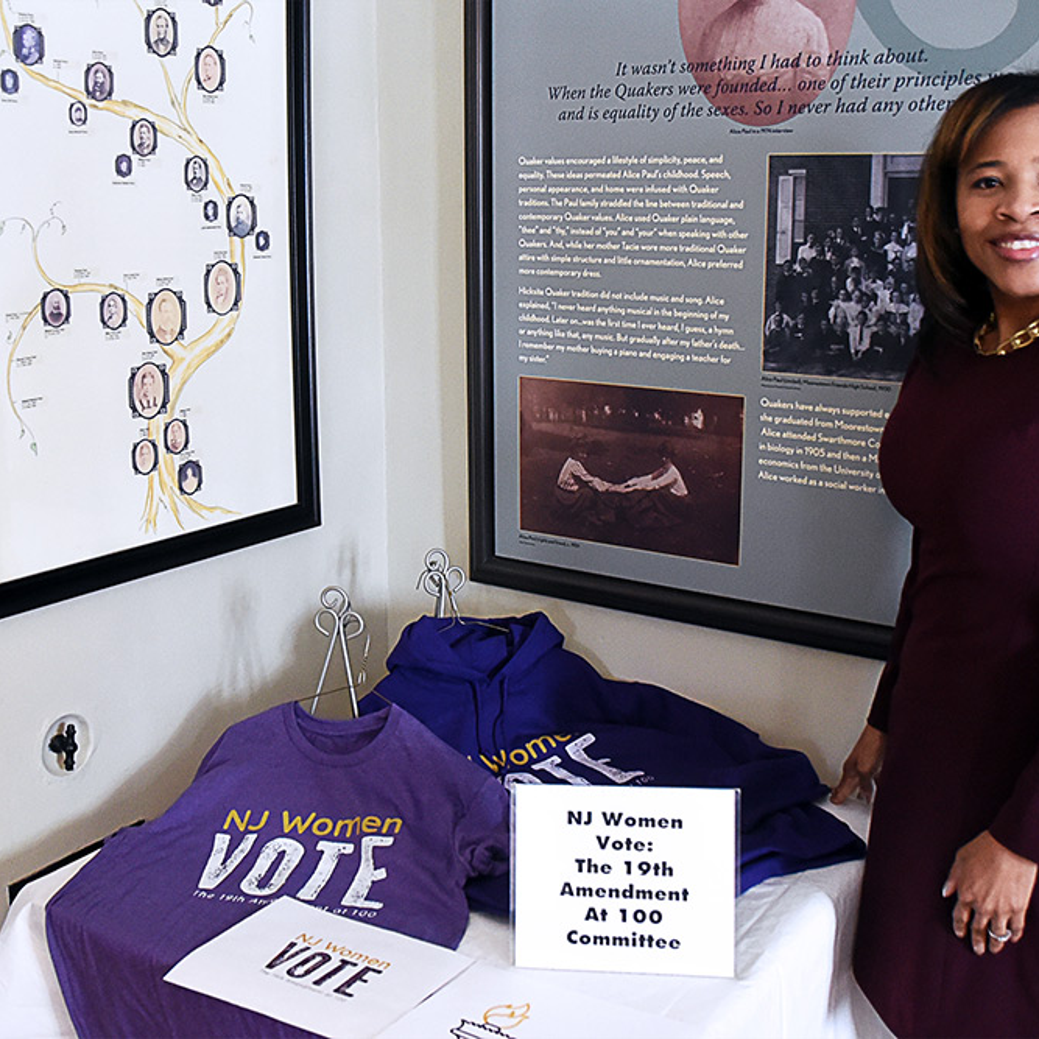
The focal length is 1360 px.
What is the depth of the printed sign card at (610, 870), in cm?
135.9
